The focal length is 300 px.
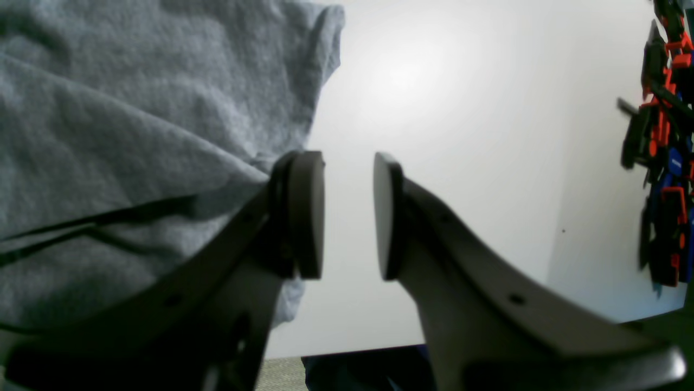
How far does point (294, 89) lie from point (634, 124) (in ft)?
1.655

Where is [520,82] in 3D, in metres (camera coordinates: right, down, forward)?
(0.193, -0.126, 0.329)

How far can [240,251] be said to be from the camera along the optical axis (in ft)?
0.231

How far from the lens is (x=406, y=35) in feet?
0.843

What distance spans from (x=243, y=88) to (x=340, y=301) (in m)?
0.172

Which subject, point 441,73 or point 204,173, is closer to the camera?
point 204,173

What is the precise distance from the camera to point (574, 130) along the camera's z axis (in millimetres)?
381

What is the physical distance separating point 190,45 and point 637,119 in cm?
57.1

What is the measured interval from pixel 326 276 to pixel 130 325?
18.7cm

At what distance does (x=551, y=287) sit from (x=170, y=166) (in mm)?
423

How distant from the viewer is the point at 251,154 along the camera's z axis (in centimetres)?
19.6

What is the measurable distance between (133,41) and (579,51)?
1.585 ft

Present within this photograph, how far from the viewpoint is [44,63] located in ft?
0.469

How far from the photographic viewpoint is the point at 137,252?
16.6 cm

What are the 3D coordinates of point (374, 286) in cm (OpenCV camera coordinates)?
(2.3, 7.6, 25.1)

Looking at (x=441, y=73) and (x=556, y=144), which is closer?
(x=441, y=73)

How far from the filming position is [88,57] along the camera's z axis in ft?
0.488

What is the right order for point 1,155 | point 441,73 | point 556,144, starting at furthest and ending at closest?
point 556,144 > point 441,73 > point 1,155

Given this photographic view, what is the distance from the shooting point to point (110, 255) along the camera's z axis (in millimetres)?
161

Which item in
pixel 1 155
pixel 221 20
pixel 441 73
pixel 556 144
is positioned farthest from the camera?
pixel 556 144

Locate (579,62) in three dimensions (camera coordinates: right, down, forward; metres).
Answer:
(0.301, -0.173, 0.382)

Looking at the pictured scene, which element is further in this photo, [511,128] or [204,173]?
[511,128]

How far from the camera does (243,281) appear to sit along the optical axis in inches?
2.78
